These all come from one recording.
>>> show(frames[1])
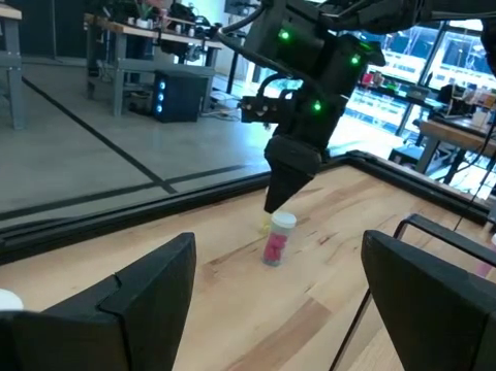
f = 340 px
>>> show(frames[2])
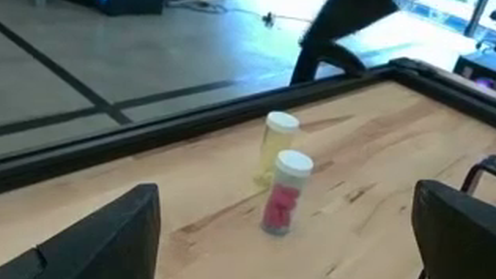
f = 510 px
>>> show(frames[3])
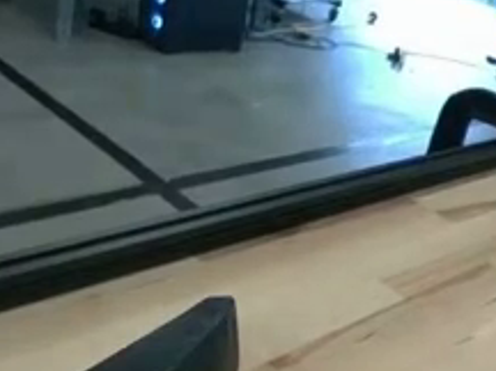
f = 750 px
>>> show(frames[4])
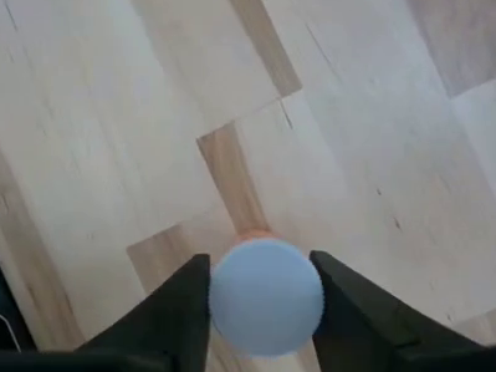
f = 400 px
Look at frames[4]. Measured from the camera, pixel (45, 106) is 0.15m away.
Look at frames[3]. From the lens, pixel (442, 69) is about 3.74m away.
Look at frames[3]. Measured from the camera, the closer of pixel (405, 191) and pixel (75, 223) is pixel (405, 191).
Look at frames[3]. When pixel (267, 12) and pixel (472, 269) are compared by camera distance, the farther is pixel (267, 12).
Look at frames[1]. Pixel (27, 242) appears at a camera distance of 0.32m.
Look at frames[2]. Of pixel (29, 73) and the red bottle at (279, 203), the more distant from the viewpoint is pixel (29, 73).
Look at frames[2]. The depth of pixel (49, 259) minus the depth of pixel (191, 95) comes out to -2.34m.
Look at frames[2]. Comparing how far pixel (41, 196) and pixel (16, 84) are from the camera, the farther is pixel (16, 84).
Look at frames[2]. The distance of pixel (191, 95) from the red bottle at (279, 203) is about 2.06m.
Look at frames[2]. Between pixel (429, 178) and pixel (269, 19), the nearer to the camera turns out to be pixel (429, 178).
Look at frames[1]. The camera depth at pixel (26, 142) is 2.22m.
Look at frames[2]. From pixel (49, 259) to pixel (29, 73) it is 2.39m.
